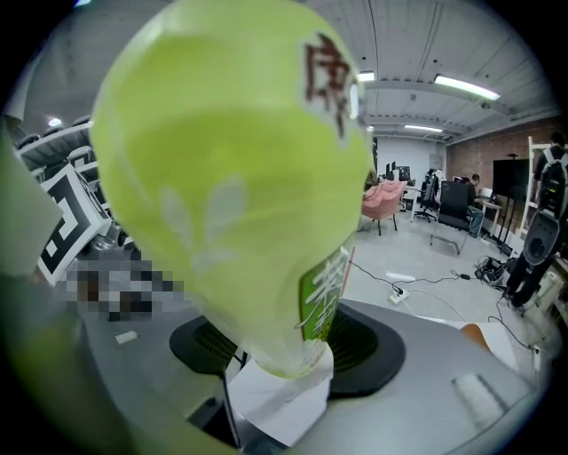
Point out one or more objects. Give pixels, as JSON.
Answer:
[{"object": "bottle", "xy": [240, 179]}]

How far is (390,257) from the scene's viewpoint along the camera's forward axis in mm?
1326

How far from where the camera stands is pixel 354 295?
956 millimetres

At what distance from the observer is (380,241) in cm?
169.1

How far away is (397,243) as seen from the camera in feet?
5.16

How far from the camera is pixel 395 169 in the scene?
223.2 cm

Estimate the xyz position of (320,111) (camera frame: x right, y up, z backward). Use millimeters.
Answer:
(17, 56, -49)

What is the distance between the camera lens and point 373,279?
107.7 centimetres

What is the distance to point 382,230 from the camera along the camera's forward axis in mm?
2019

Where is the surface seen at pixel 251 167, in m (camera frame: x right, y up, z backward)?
(-0.013, 0.025, -0.049)

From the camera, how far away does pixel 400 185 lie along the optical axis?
1.75m
